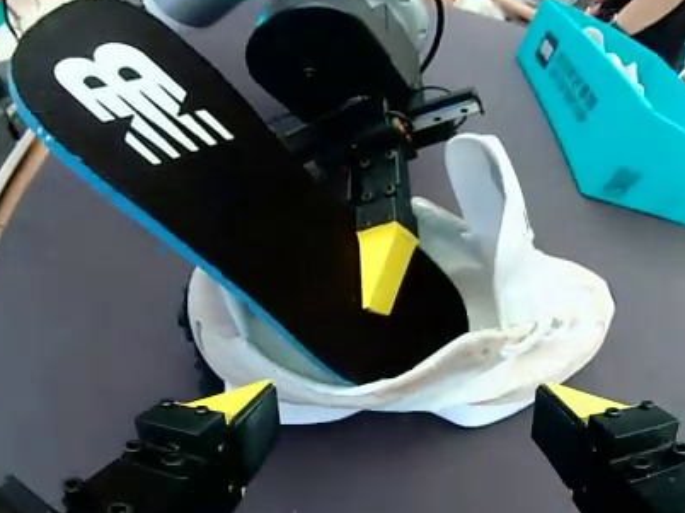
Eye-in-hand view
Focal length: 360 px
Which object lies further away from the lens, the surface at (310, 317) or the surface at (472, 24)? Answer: The surface at (472, 24)
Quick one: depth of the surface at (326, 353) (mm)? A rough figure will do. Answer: 135 mm
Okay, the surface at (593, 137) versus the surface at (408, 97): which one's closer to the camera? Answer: The surface at (408, 97)
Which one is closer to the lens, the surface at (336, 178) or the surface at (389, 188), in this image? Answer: The surface at (389, 188)
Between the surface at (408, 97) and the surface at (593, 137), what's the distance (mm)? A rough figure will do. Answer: 296 mm
